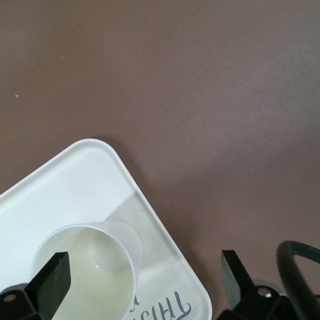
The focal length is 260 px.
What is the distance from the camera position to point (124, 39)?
27.6 centimetres

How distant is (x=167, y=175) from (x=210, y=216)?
0.059m

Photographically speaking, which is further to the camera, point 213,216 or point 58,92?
point 58,92

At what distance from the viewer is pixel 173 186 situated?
260 millimetres

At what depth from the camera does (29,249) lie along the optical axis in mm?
266

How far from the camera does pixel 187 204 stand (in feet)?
0.846

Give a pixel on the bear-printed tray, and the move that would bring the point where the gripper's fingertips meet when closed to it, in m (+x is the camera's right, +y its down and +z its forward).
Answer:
(47,193), offset (-0.108, -0.025, 0.105)

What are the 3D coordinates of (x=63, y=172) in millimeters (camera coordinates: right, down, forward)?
(-100, 13, 268)

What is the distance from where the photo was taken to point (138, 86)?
10.68 inches

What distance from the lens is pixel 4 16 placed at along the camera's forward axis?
0.291 m

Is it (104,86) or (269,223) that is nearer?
(269,223)

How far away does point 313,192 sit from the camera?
0.806ft

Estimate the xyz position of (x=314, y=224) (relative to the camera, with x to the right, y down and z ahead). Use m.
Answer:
(0.148, 0.062, 0.243)

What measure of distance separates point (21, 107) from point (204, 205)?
0.222m

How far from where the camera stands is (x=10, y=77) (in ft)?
0.936

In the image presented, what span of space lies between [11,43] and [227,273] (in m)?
0.317

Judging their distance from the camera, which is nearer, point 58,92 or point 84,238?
point 84,238

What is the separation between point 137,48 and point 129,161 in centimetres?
12.0
